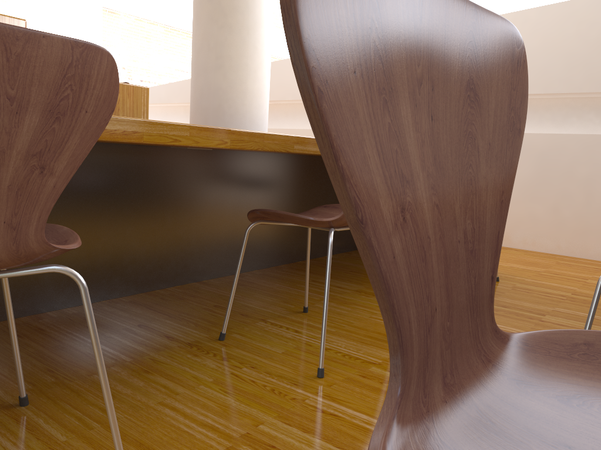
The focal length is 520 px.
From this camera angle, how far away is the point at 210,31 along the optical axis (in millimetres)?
2629

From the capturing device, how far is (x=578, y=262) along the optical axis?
126 inches

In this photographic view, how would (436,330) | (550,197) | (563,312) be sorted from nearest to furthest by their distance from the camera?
1. (436,330)
2. (563,312)
3. (550,197)

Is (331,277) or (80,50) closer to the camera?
(80,50)

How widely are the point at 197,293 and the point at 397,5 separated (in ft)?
5.85

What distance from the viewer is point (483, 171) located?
46 centimetres

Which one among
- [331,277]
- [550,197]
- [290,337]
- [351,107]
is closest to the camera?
[351,107]

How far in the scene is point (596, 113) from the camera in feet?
11.3

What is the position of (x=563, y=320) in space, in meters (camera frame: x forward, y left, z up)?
(1.93, -0.98, -0.36)

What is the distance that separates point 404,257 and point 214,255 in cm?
197

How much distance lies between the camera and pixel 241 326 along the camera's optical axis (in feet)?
5.47

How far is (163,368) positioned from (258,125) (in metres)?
1.71

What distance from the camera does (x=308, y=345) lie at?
5.02ft

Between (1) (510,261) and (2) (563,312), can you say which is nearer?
(2) (563,312)

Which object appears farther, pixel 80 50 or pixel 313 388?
pixel 313 388

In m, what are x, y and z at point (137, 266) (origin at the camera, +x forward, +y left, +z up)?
(1.94, 0.61, -0.16)

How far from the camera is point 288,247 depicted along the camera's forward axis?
265 centimetres

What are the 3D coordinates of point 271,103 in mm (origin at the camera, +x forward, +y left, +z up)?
(5154, 288, 1206)

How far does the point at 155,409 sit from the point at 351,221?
3.16 feet

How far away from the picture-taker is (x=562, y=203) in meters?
3.41

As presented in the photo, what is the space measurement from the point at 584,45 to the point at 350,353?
9.37ft

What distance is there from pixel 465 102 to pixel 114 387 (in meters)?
1.06

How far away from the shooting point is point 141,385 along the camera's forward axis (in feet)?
3.97
